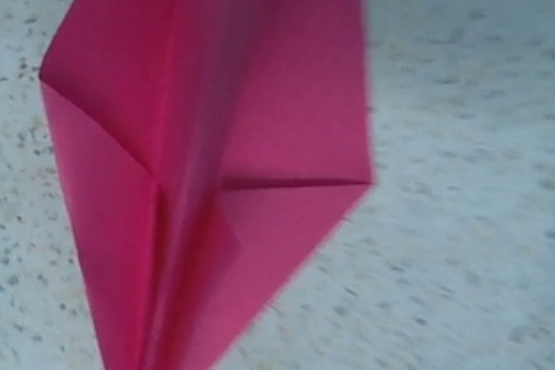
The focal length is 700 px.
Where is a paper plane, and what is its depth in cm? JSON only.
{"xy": [202, 195], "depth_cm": 23.3}
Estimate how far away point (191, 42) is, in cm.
22.8
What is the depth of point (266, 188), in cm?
23.5
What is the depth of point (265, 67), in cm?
23.2
